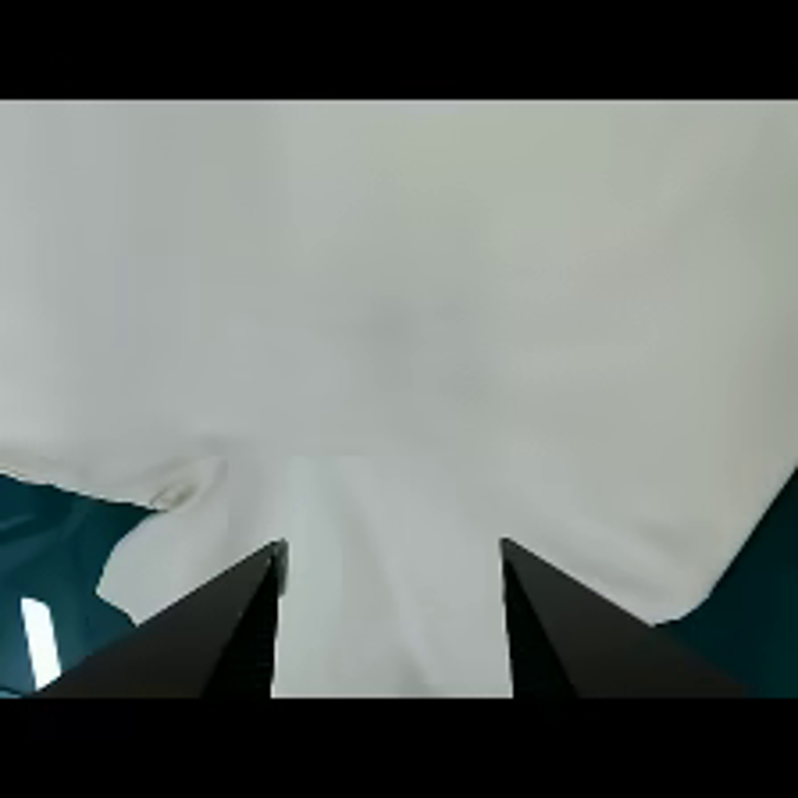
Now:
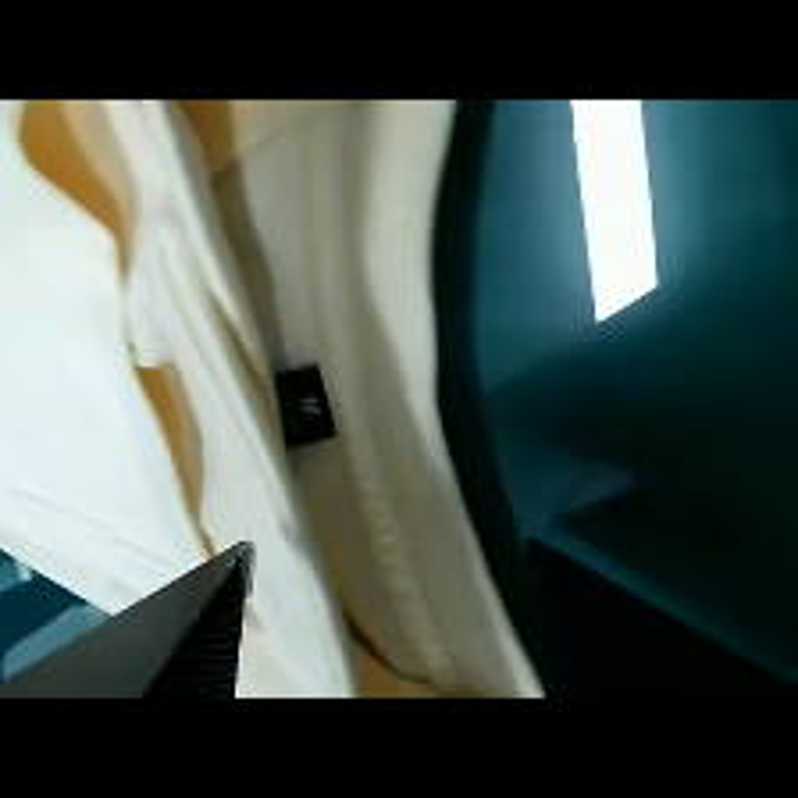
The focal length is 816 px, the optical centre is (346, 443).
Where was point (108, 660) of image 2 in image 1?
on the gripper
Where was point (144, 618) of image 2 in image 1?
on the gripper
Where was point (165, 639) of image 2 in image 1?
on the gripper
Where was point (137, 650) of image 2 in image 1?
on the gripper
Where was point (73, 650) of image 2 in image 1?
on the gripper
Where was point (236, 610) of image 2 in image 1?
on the gripper
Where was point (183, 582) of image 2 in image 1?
on the gripper
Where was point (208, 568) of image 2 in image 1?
on the gripper
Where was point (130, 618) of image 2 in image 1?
on the gripper
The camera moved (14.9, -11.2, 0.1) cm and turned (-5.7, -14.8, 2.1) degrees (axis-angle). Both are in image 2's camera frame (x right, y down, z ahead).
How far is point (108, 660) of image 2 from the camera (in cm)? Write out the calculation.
Match in image 1: it moves with the camera, so can't triangulate
Estimated depth ≈ 11.4 cm
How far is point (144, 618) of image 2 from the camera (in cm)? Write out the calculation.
Match in image 1: it moves with the camera, so can't triangulate
Estimated depth ≈ 12.9 cm
